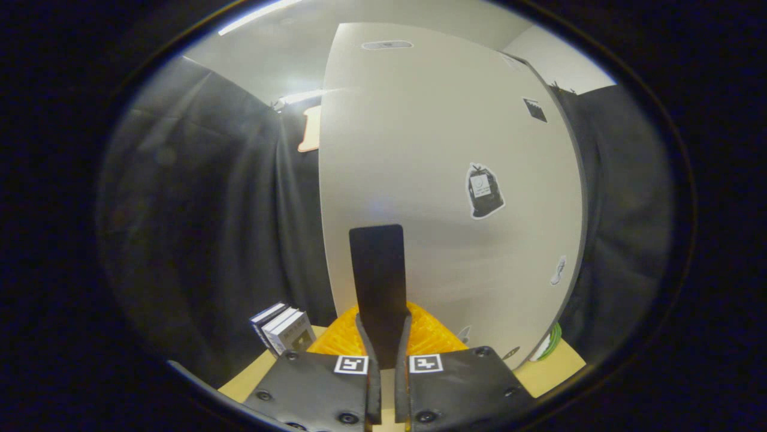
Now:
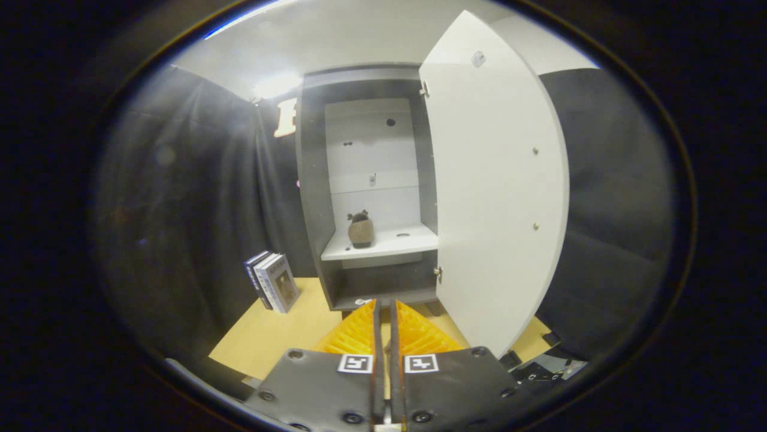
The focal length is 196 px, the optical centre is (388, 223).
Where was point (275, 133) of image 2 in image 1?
[300, 147]
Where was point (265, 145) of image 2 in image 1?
[287, 161]
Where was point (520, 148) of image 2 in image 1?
out of view
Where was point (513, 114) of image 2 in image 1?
out of view
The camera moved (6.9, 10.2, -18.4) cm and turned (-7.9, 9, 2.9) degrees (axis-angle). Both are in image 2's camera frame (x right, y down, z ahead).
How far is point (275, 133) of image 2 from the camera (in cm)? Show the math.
Same point in image 1: (300, 147)
Lens distortion: too large to triangulate
Estimated depth ≈ 88.0 cm
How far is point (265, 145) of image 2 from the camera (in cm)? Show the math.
Same point in image 1: (287, 161)
Lens distortion: too large to triangulate
Estimated depth ≈ 86.0 cm
